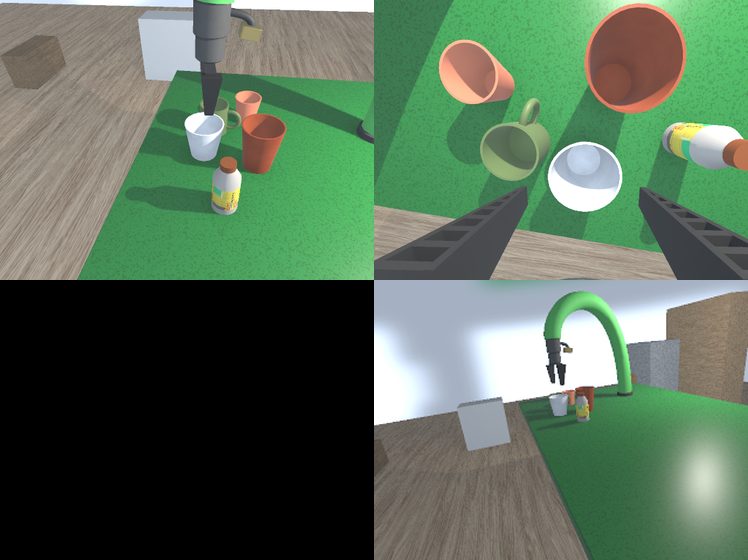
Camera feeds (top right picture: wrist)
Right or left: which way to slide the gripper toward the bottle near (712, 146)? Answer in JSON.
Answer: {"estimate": "right"}
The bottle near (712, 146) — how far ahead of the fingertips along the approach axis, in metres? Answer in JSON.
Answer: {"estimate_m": 0.050}
